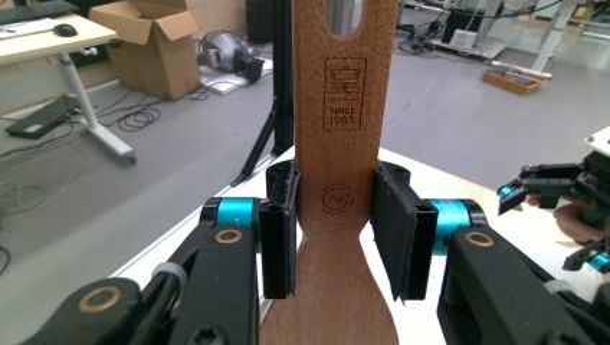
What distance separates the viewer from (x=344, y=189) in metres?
0.096

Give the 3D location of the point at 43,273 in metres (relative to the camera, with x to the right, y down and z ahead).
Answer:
(-0.925, 0.365, 1.100)

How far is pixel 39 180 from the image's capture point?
4.815 feet

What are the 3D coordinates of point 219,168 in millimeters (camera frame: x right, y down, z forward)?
(-434, -13, 1605)

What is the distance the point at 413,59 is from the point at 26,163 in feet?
10.244

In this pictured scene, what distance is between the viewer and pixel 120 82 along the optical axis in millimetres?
2311

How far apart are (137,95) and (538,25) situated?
170.65 inches

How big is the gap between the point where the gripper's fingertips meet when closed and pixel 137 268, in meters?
0.473

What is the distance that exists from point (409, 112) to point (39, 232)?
215.1 cm

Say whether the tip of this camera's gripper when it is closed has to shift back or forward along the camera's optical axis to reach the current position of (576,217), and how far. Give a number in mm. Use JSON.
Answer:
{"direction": "forward", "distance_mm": 269}

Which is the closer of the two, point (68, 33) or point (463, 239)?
point (463, 239)

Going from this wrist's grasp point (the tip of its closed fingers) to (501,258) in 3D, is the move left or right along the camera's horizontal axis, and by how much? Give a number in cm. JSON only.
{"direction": "right", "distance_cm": 2.8}

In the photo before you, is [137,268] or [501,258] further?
[137,268]

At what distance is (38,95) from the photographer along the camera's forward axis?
148.9cm

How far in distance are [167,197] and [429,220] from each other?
59.37 inches

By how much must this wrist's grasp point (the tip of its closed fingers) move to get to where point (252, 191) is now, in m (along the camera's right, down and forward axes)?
(-0.110, 0.033, 0.495)

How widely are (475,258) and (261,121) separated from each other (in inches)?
78.18

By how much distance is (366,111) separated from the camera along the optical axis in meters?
0.087

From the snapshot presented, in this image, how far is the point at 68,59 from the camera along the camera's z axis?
4.814ft

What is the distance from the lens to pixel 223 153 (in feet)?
5.612

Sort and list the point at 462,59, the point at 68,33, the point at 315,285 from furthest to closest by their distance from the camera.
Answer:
1. the point at 462,59
2. the point at 68,33
3. the point at 315,285

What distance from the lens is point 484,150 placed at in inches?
73.66

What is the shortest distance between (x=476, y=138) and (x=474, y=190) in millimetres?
1557

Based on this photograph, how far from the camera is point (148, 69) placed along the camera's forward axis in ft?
6.678

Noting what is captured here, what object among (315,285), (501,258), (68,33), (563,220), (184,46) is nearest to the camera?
(501,258)

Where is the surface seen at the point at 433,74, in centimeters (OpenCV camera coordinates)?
(118.2, -88.7, 281.9)
